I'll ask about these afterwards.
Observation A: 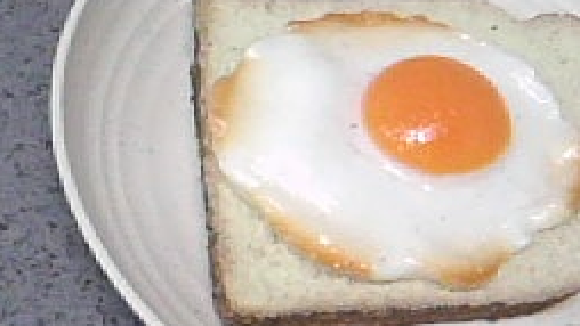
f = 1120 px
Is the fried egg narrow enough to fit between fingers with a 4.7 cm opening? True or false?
false
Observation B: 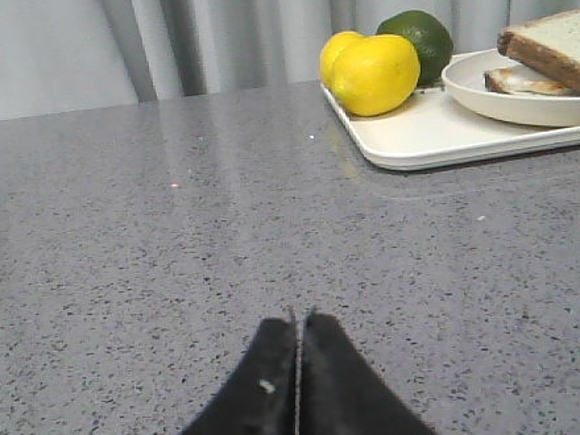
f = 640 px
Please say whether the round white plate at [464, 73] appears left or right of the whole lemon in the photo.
right
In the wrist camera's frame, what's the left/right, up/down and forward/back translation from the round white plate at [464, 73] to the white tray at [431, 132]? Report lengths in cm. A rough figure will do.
left 4 cm, down 6 cm and back 7 cm
